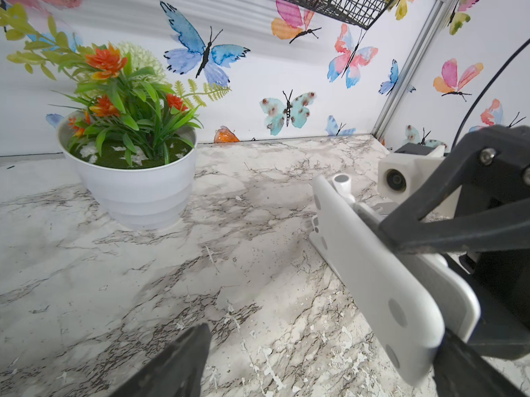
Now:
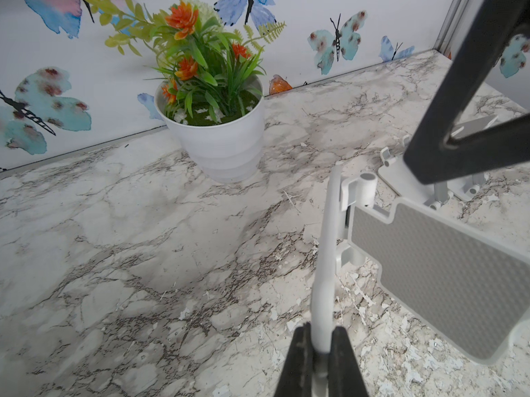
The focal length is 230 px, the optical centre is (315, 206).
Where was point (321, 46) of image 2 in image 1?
[272, 111]
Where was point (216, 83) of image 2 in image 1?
[138, 127]
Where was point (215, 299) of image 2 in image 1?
[74, 383]
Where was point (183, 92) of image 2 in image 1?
[97, 128]
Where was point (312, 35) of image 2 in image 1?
[265, 100]
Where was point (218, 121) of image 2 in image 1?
[137, 163]
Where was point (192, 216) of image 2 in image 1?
[76, 266]
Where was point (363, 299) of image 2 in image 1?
[272, 380]
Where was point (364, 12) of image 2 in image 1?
[313, 93]
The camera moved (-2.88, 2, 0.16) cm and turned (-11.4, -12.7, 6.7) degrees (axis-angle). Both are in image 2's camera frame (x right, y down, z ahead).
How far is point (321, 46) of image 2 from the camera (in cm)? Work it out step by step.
In image 1: (272, 111)
Lens distortion: small, but non-square pixels can throw off triangulation
Depth ≈ 49.8 cm
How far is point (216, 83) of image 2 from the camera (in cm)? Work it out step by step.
In image 1: (138, 127)
Lens distortion: small, but non-square pixels can throw off triangulation
Depth ≈ 24.1 cm
